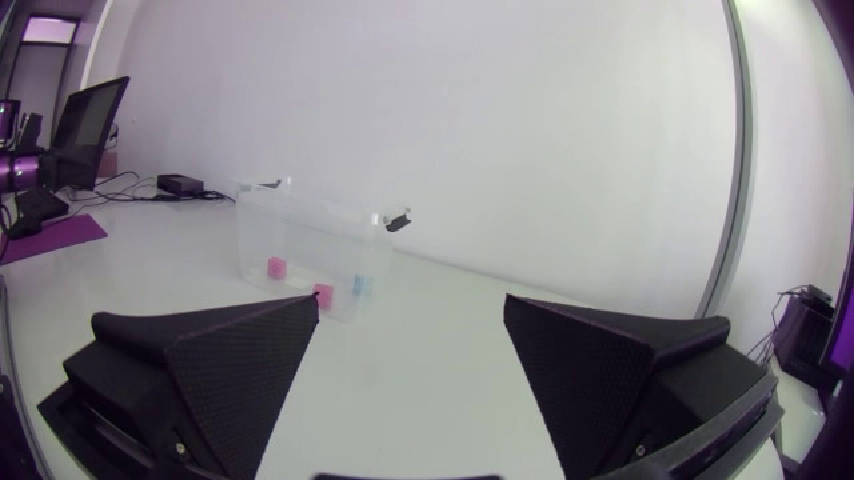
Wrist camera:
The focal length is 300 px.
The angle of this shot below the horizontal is 14°.
